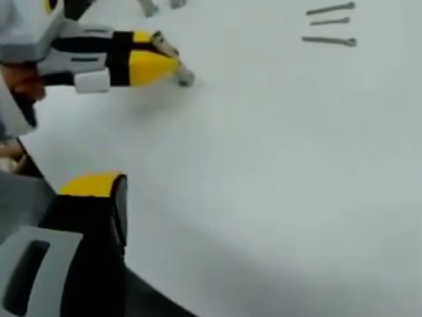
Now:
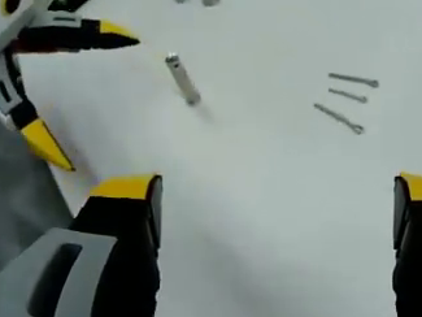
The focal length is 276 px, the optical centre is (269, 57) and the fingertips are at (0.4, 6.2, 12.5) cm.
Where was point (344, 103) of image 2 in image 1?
[329, 28]
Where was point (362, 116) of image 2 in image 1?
[350, 32]
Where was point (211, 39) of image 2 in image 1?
[188, 30]
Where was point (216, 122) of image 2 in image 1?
[212, 94]
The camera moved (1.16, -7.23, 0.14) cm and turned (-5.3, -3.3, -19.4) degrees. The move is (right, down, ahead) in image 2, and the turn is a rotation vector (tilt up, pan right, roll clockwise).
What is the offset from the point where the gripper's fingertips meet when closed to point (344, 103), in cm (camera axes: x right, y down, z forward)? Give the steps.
In image 1: (329, 28)
Lens distortion: small
Without the rotation = (329, 28) rotated by (5.3, 3.3, 19.4) degrees = (357, 27)
Parallax in y = 27 - 103 = -76 px
Pixels from centre = 27 - 57 = -30 px
Depth = (focal length × move down - pixels from centre × move ahead) / parallax = (276 × (-7.23) - (-30) × 0.14) / (-76) = (-1995.48 - (-4.2)) / (-76) = -1991.28 / (-76) = 26.2 cm
Right of the camera ≈ 7.5 cm
Down from the camera ≈ 4.6 cm
Offset = (right, down, depth) - fingertips = (7.5, 4.6, 26.2) - (0.4, 6.2, 12.5) = (7.1, -1.6, 13.7) cm
Between the fingers? no
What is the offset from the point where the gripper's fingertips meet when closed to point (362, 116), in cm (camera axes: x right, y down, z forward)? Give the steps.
In image 1: (350, 32)
Lens distortion: small
Without the rotation = (350, 32) rotated by (5.3, 3.3, 19.4) degrees = (376, 38)
Parallax in y = 38 - 116 = -78 px
Pixels from centre = 38 - 57 = -19 px
Depth = (focal length × move down - pixels from centre × move ahead) / parallax = (276 × (-7.23) - (-19) × 0.14) / (-78) = (-1995.48 - (-2.66)) / (-78) = -1992.82 / (-78) = 25.5 cm
Right of the camera ≈ 9.2 cm
Down from the camera ≈ 5.8 cm
Offset = (right, down, depth) - fingertips = (9.2, 5.8, 25.5) - (0.4, 6.2, 12.5) = (8.8, -0.4, 13.0) cm
Between the fingers? no
